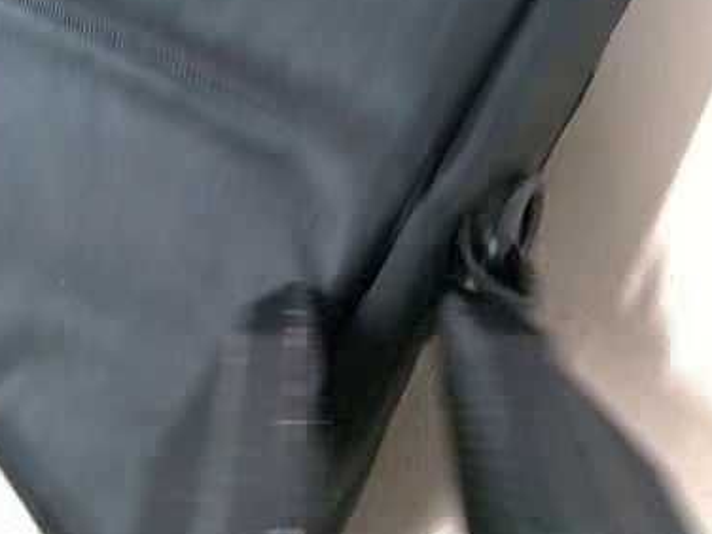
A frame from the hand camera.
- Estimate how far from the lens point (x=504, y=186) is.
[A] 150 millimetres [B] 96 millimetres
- B
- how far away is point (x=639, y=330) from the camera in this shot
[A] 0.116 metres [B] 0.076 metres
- A
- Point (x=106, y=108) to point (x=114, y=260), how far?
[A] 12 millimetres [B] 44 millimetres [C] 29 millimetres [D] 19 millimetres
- C
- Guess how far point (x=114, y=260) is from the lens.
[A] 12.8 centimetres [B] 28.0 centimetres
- A
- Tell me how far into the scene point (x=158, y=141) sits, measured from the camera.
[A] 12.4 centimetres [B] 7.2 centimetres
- A
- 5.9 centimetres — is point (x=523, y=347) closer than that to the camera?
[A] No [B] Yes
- A
